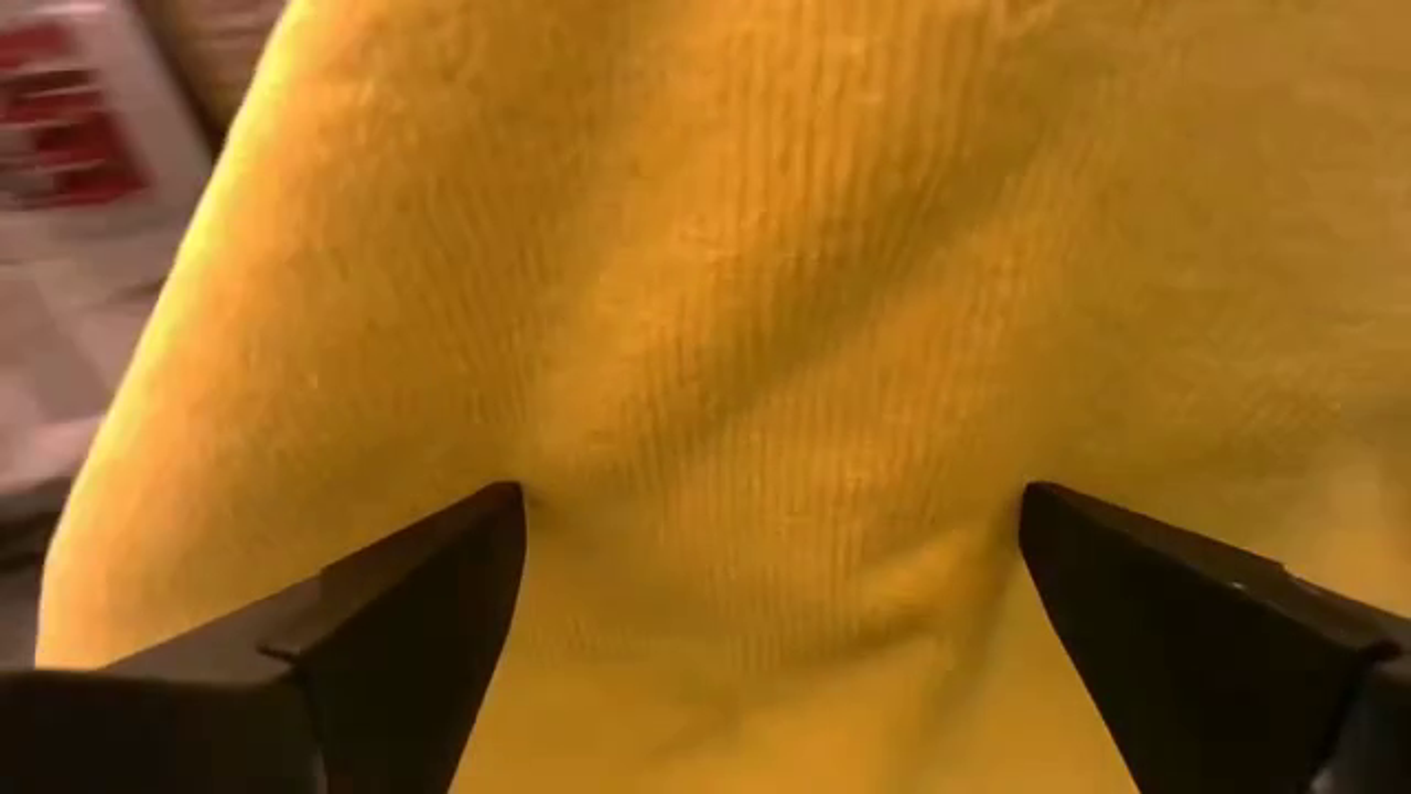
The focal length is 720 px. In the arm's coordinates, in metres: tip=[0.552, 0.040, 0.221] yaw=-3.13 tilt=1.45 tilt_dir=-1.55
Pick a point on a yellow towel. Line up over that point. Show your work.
Yellow towel: at (772, 272)
Where the gripper would land: (777, 529)
Offset right in the image ≈ 0.004 m
Offset up in the image ≈ -0.002 m
Image right, in the arm's axes = (cos(yaw), sin(yaw)) = (cos(-3.13), sin(-3.13)) = (-1.000, -0.012)
Image up, in the arm's axes = (-sin(yaw), cos(yaw)) = (0.012, -1.000)
Move = offset right × image right + offset up × image up = 0.004 × (-1.000, -0.012) + (-0.002) × (0.012, -1.000) = (-0.004, 0.002) m
Target = tip + move = (0.552, 0.040) + (-0.004, 0.002) = (0.548, 0.042) m
Distance to move = √((-0.004)² + 0.002²) = 0.004 m
Lined up already (within 0.02 m)? 0.004 < 0.02, so yes
